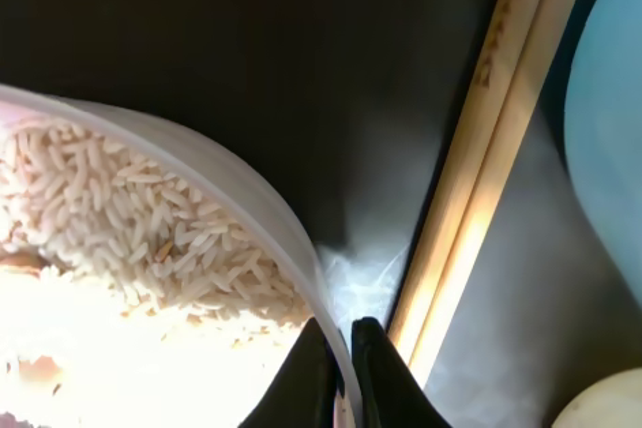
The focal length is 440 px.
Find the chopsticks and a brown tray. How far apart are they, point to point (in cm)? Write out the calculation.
Chopsticks: at (485, 171), depth ~ 10.1 cm
Brown tray: at (240, 32), depth ~ 9.1 cm
Gap across the image ~ 6.1 cm
Depth gap = 10.1 - 9.1 = 1.0 cm
Straight-line distance = sqrt(gap across the image**2 + depth gap**2) = sqrt(6.1**2 + 1.0**2) = 6.2 cm
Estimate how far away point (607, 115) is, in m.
0.072
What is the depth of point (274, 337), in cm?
11.0
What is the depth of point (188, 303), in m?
0.105
